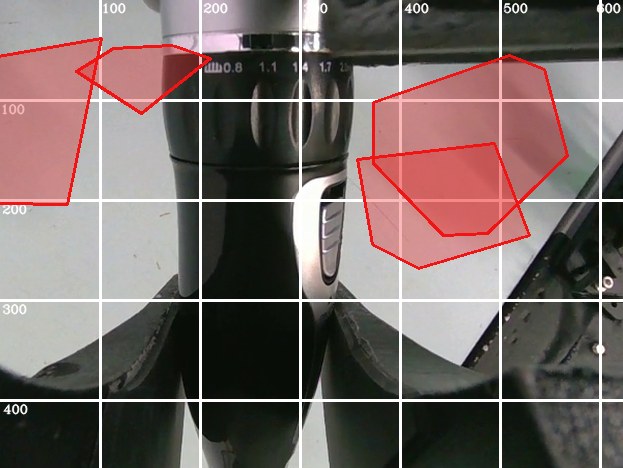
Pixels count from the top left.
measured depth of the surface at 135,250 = 299 millimeters
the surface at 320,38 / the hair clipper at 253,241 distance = 41 millimeters
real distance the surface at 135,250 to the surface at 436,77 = 297 millimeters
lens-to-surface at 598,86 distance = 463 millimeters
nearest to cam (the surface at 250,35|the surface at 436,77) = the surface at 250,35
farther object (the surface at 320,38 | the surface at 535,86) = the surface at 535,86
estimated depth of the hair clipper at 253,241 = 86 millimeters
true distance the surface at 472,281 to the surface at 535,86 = 205 millimeters
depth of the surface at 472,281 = 375 millimeters
